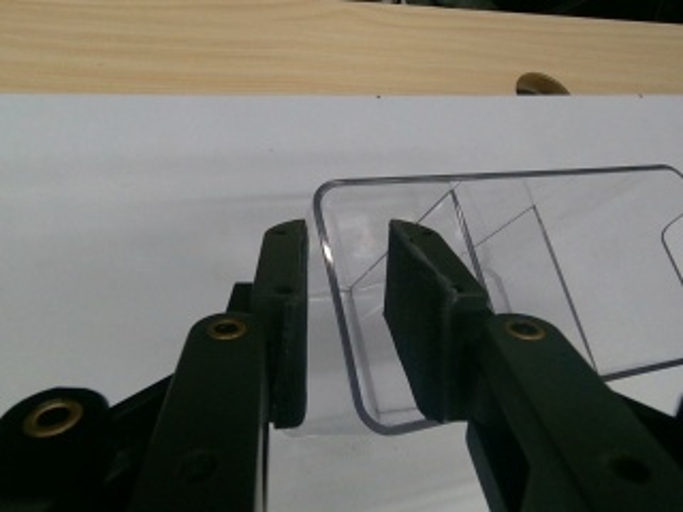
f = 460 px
> how far away is the surface at (109, 361) from the camera in this shot
[A] 17.8 cm
[B] 41.4 cm
[C] 27.1 cm
[D] 63.2 cm
[A] 17.8 cm
> Could you estimate how far the surface at (359, 483) is from the camera?
[A] 18.8 cm
[B] 12.7 cm
[C] 27.9 cm
[D] 8.5 cm
[A] 18.8 cm
> Which of the surface at (334, 468) and the surface at (88, 438) is the camera farther from?
[A] the surface at (334, 468)
[B] the surface at (88, 438)
[A] the surface at (334, 468)
> Estimate the distance between the camera and the surface at (161, 101).
[A] 22.9 cm
[B] 49.1 cm
[A] 22.9 cm
> The surface at (50, 280) and the surface at (88, 438): distance?
[A] 9.5 cm
[B] 5.9 cm
[C] 25.2 cm
[D] 15.5 cm
[D] 15.5 cm
> Range to the surface at (50, 280)?
[A] 18.3 cm
[B] 29.5 cm
[A] 18.3 cm
